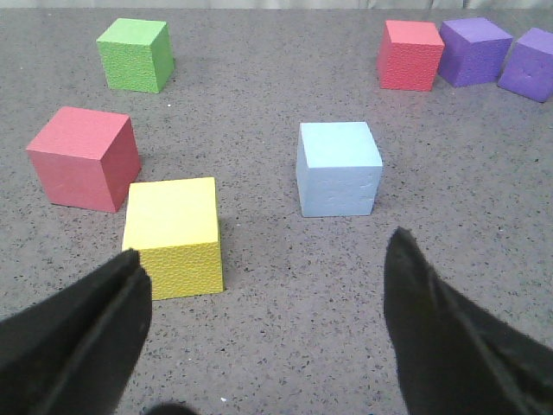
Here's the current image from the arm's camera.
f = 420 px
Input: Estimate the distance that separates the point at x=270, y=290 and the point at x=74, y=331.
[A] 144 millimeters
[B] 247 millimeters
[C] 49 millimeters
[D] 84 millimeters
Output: B
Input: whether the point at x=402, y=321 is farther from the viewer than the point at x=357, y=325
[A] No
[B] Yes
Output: A
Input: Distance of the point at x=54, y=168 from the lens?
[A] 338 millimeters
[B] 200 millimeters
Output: A
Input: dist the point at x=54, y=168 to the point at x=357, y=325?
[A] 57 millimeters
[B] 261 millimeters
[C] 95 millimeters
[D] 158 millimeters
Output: B
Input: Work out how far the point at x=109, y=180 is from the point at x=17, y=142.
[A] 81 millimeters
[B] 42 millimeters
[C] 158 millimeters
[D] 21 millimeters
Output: C
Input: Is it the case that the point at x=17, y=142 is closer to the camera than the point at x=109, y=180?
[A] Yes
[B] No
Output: B
